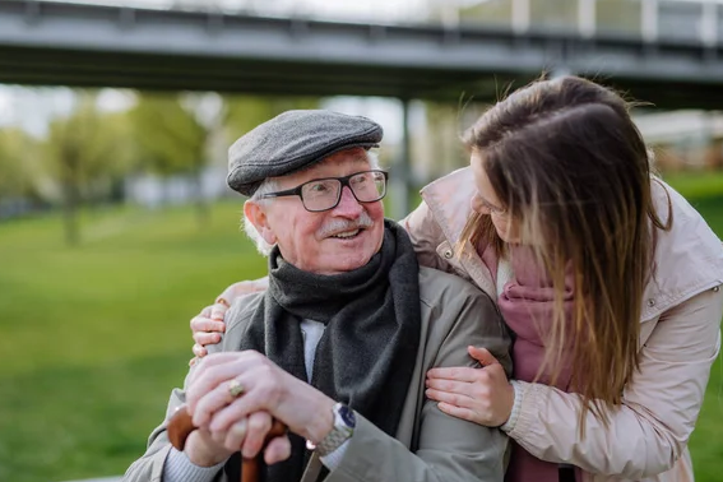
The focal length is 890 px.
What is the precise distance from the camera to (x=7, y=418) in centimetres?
905

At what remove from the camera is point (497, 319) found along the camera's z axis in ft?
7.76

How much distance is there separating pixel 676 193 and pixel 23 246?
114 feet

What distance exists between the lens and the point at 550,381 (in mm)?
2257

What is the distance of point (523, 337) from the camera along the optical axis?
7.68ft

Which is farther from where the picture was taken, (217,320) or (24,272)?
(24,272)

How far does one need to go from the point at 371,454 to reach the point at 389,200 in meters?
29.9

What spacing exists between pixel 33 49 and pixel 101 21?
5.08ft

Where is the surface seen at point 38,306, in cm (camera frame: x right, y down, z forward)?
(-681, 139, 1885)

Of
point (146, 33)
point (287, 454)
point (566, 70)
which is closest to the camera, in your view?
point (287, 454)

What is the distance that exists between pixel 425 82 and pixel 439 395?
23528 mm

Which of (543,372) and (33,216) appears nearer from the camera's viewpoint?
(543,372)

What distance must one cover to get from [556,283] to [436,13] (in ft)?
83.4

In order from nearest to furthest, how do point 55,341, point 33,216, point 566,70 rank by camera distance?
point 55,341 → point 566,70 → point 33,216

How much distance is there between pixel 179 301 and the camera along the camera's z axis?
18095 millimetres

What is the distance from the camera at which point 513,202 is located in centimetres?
205

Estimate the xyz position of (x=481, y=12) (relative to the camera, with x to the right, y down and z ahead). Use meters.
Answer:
(3.33, -6.37, 24.90)

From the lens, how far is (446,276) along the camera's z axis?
240 centimetres

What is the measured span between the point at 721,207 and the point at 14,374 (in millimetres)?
16550

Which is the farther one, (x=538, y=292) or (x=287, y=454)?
(x=538, y=292)

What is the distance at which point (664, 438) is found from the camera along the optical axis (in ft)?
7.11

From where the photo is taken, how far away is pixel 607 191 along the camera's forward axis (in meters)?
1.99

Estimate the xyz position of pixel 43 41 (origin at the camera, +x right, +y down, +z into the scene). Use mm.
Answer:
(-6536, -4108, 18389)
